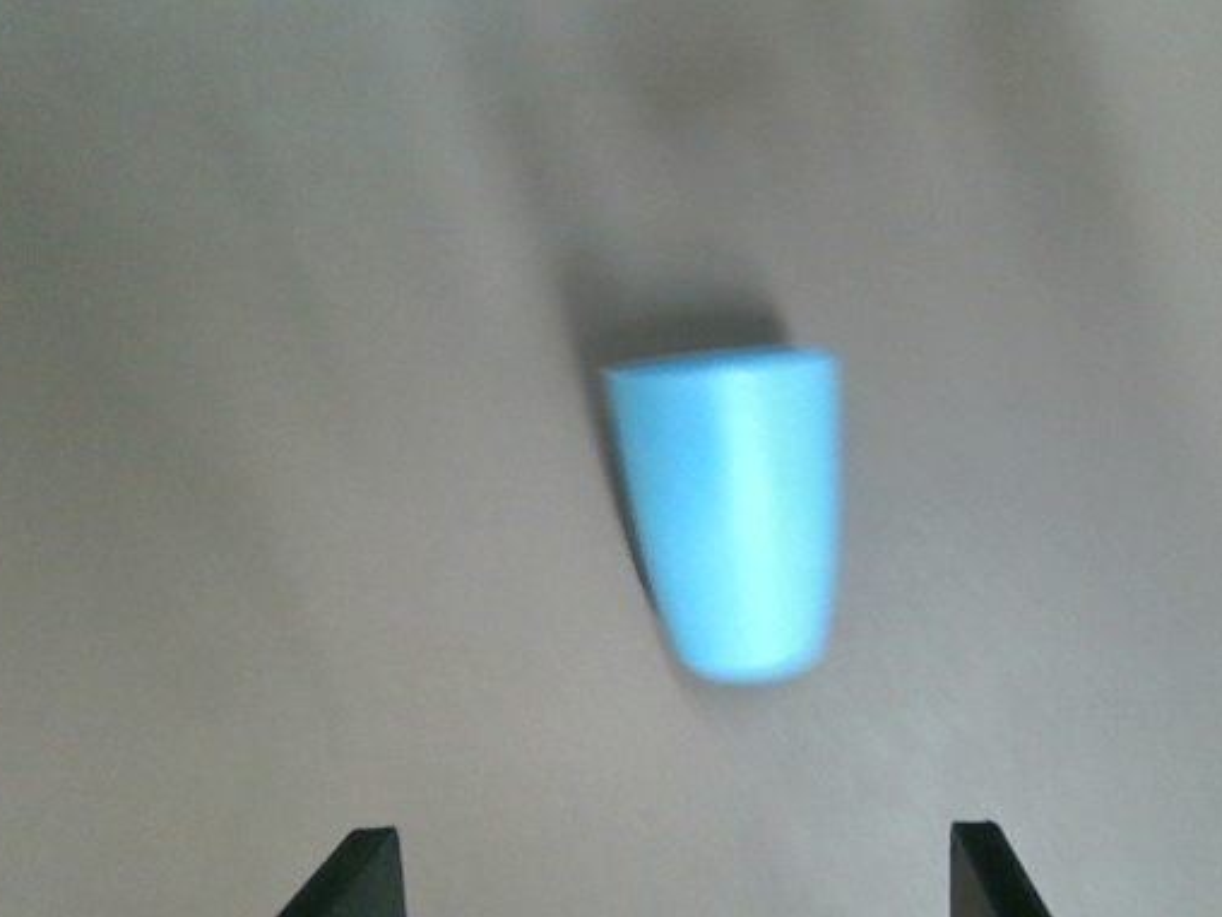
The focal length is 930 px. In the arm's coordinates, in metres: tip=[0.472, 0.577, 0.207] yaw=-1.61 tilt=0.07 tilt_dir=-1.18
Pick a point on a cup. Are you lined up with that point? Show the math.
Cup: at (727, 509)
Where the gripper would land: (675, 626)
Error right in the picture ~ 0.018 m
Error up in the picture ~ 0.045 m
Picture right, in the arm's axes = (cos(yaw), sin(yaw)) = (cos(-1.61), sin(-1.61)) = (-0.039, -0.999)
Picture up, in the arm's axes = (-sin(yaw), cos(yaw)) = (0.999, -0.039)
Move = error right * picture right + error up * picture up = 0.018 * (-0.039, -0.999) + 0.045 * (0.999, -0.039) = (0.044, -0.020) m
Target = tip + move = (0.472, 0.577) + (0.044, -0.020) = (0.516, 0.557) m
Distance to move = sqrt(0.044**2 + (-0.020)**2) = 0.048 m
Lined up (within 0.02 m)? 0.048 >= 0.02, so no
